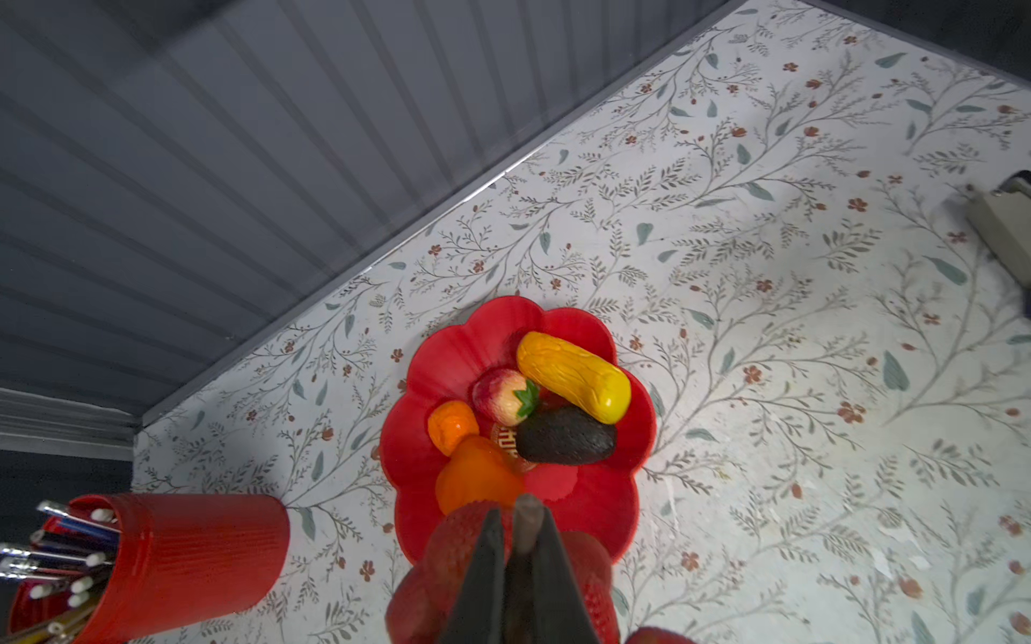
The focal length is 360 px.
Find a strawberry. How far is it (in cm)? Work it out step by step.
Pixel: (506, 396)
Opposite edges: (480, 378), (529, 414)
Apparent size = √((529 − 480)² + (414 − 378)²) = 61 px
Physical size ≈ 6.0 cm
Depth = focal length × physical size / apparent size = 360 × 6.0 / 61 = 35.4 cm
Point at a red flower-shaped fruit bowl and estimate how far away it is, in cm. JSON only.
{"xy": [588, 495], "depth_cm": 32.2}
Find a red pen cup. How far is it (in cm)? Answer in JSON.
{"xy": [202, 546], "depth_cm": 31.3}
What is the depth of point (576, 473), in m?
0.342
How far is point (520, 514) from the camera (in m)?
0.094
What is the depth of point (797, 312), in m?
0.348
